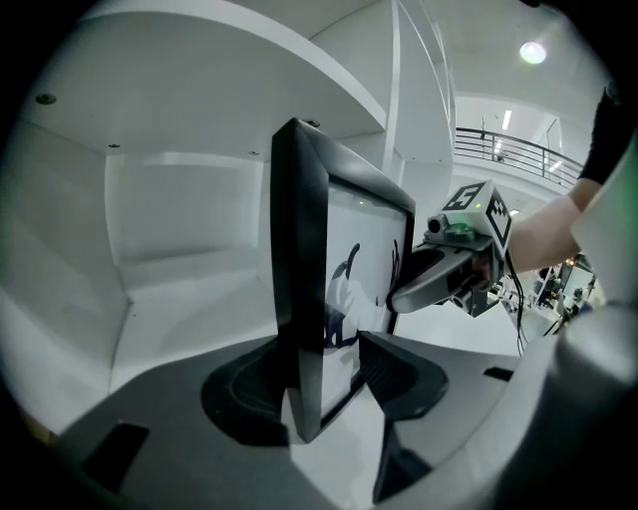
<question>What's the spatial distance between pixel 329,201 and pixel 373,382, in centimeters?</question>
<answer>10.4 cm.</answer>
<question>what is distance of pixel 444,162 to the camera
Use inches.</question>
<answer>20.1 in.</answer>
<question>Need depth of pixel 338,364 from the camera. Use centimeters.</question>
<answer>9.2 cm.</answer>
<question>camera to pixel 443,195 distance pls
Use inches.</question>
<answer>21.8 in.</answer>
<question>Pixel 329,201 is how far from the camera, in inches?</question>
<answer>2.4 in.</answer>
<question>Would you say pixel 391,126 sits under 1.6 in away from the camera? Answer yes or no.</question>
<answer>No.</answer>
